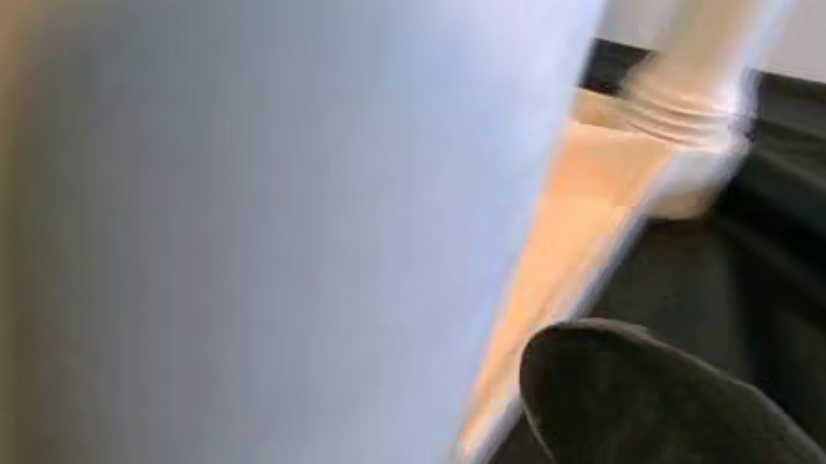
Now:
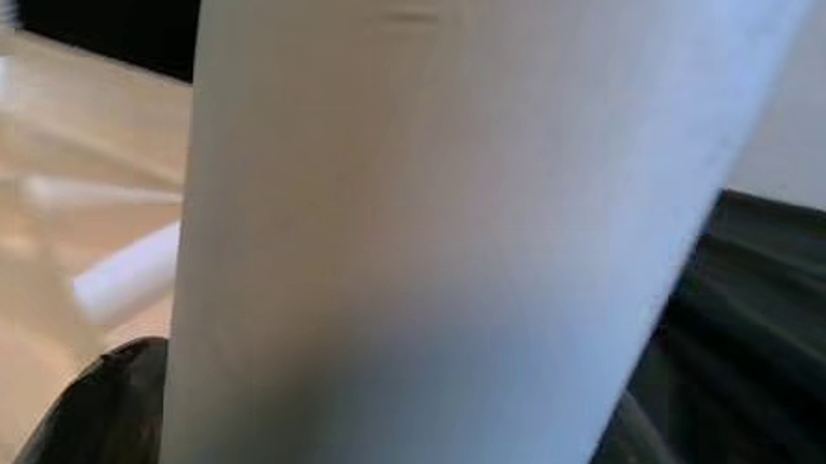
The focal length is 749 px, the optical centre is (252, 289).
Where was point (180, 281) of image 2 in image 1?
moved
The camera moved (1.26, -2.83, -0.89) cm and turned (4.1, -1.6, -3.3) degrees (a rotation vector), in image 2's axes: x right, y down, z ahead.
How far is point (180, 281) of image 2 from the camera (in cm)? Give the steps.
Same point in image 1: it moved, so can't triangulate
Depth ≈ 6.0 cm
